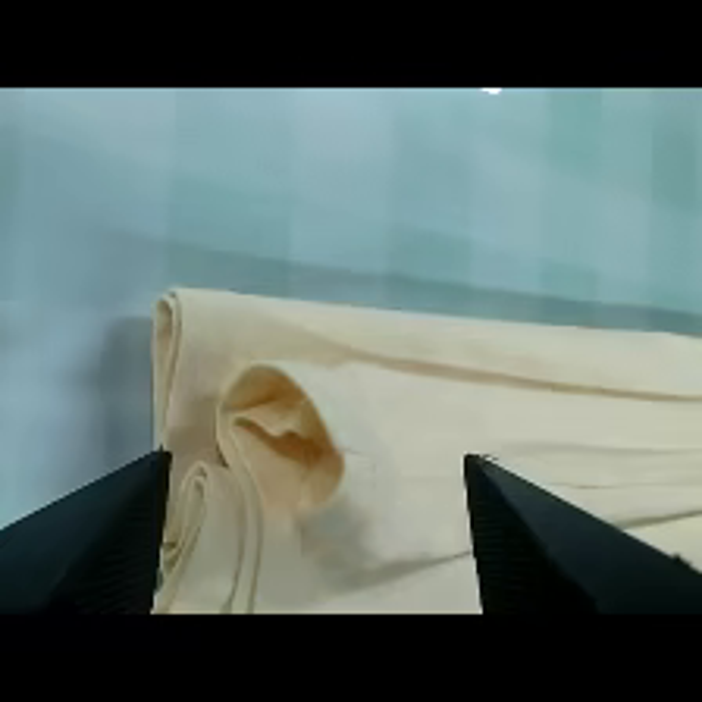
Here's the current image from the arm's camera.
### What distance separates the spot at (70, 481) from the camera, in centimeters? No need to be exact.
About 19 cm.

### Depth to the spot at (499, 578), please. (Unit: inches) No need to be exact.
About 4 in.

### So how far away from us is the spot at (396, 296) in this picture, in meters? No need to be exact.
About 0.25 m.

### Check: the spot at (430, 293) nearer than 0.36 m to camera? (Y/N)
Y.

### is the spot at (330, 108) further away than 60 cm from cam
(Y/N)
N.

